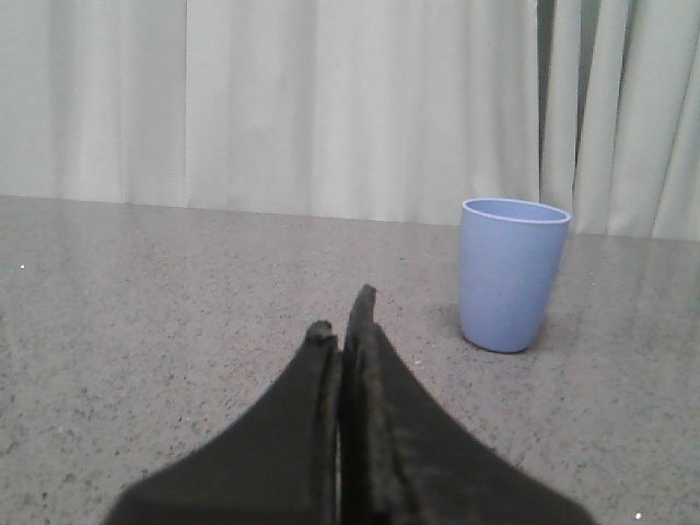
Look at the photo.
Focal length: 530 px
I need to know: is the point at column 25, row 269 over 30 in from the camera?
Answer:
No.
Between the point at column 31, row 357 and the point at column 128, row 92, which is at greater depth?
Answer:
The point at column 128, row 92 is more distant.
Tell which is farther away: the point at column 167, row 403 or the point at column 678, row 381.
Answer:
That's the point at column 678, row 381.
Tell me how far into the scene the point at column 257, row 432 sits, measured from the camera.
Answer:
Its depth is about 2.9 in.
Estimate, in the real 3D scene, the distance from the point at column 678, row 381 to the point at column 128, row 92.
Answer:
28.0 in
